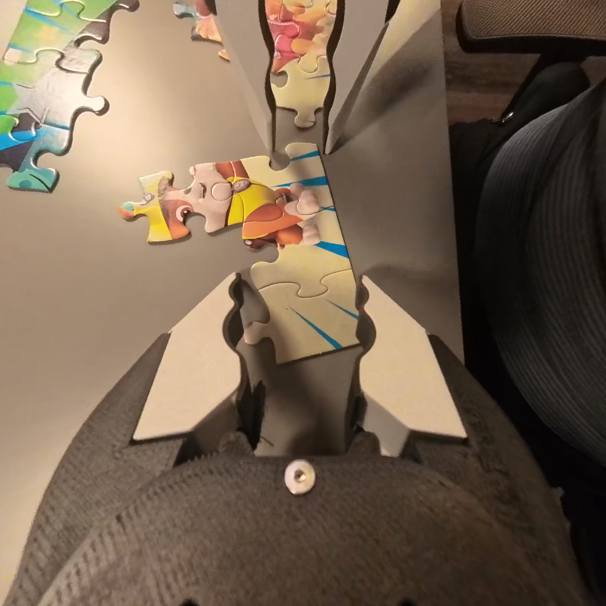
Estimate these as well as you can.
pixel x=319, y=586 depth value ... 3.8 cm.
pixel x=114, y=223 depth value ... 15.5 cm.
pixel x=13, y=193 depth value ... 15.6 cm.
pixel x=490, y=211 depth value ... 22.6 cm.
pixel x=481, y=105 depth value ... 100.0 cm.
pixel x=572, y=225 depth value ... 16.5 cm.
Euclidean pixel x=490, y=211–pixel x=319, y=586 ... 27.8 cm.
pixel x=568, y=271 camera range ... 16.6 cm.
